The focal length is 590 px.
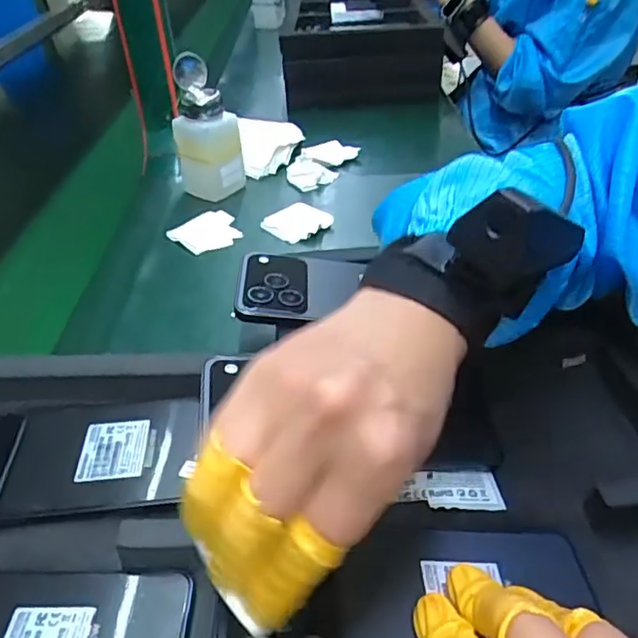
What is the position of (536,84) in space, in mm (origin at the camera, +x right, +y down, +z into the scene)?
(332, -358, 893)

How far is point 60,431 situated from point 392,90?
0.635 metres

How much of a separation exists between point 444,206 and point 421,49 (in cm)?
61.4

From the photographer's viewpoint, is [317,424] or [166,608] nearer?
[317,424]

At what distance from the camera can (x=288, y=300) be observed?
39.3cm

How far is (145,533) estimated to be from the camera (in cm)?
27.7

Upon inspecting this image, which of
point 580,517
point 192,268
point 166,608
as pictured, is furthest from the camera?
point 192,268

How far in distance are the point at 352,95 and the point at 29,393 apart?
1.931 ft

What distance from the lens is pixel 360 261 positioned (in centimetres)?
45.0

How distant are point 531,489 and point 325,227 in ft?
1.023

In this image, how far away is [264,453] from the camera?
19.5 centimetres

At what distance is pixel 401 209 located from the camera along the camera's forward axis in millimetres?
328

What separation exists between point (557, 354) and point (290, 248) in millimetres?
257

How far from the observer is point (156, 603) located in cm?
26.3

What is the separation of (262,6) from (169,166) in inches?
28.74

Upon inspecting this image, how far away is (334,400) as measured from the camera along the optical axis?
0.623 feet

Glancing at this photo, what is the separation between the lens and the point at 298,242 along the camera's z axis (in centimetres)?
53.9

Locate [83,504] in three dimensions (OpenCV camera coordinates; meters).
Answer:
(-0.122, 0.096, 0.303)

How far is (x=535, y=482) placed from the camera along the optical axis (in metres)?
0.318

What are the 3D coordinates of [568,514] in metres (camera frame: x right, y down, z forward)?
(0.126, 0.099, 0.295)

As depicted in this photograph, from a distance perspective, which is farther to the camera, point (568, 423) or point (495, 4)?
point (495, 4)

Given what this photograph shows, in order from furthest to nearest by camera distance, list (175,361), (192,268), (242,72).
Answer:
(242,72), (192,268), (175,361)

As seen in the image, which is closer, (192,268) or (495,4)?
(192,268)
